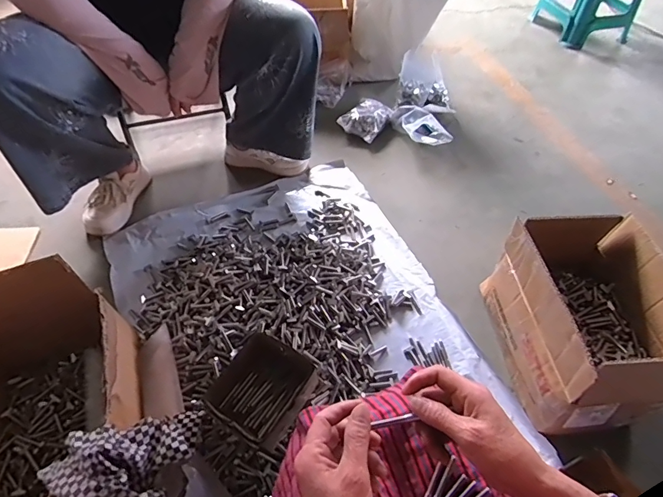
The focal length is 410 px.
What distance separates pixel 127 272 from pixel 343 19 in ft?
3.629

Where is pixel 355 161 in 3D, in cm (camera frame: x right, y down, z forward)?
(8.1, -28.5, 134.3)

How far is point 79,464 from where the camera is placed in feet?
1.984

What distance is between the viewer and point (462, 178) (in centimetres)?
135.1

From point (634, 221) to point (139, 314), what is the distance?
108.0cm

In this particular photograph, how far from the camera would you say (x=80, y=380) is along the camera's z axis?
0.828 m

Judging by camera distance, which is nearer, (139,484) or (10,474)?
(139,484)

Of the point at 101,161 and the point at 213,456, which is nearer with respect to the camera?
the point at 213,456

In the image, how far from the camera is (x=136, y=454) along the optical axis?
63.1 centimetres

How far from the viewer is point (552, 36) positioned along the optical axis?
1.940 m

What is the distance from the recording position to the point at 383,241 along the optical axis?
111.8cm

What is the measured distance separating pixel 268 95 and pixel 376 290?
0.545 meters

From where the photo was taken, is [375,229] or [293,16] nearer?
[293,16]

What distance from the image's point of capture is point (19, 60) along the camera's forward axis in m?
0.766

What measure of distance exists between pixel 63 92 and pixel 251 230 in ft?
1.659

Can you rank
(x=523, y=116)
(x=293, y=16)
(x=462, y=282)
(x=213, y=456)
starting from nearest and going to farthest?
(x=213, y=456), (x=293, y=16), (x=462, y=282), (x=523, y=116)

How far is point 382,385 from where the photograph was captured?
85.4 cm

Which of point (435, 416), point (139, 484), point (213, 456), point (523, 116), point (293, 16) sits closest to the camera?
point (435, 416)

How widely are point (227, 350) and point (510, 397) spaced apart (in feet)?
1.917

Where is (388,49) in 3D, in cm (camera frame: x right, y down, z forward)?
(22.9, -79.1, 162.5)

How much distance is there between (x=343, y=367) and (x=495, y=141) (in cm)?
103.8

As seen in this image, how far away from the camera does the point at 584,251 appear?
929 mm

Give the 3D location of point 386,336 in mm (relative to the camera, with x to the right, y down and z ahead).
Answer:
(127, 200, 931)
